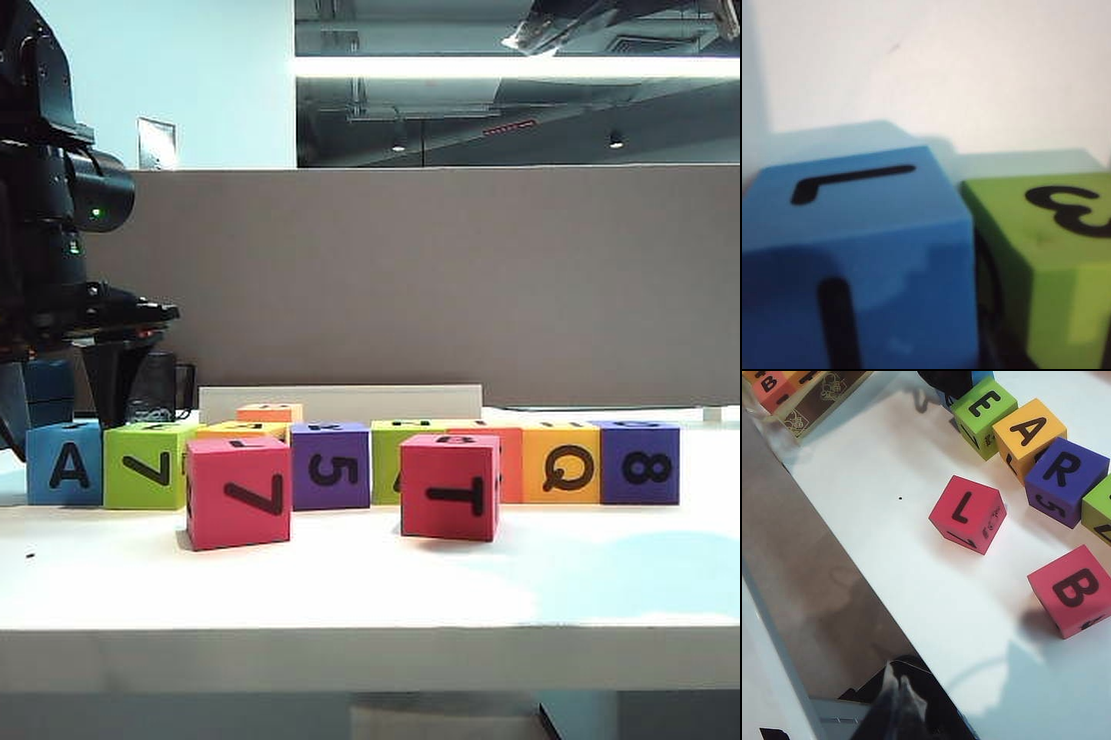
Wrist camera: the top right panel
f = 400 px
Q1. Up or down, in the image from the gripper's camera, to point the fingers at the green block located at (1067, 255)?
A: up
B: down
A1. A

Q2. Lateral offset, tool tip to the green block located at (1067, 255)?
A: right: 4.6 centimetres
B: left: 4.6 centimetres
A2. A

